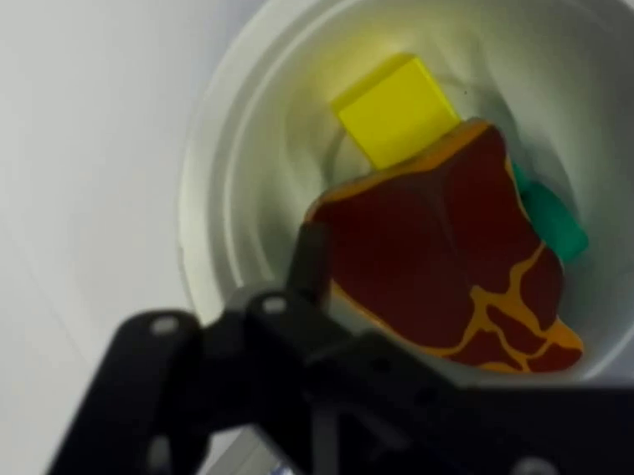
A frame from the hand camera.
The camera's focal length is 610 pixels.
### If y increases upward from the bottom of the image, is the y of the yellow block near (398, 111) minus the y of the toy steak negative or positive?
positive

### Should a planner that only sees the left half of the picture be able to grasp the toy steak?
no

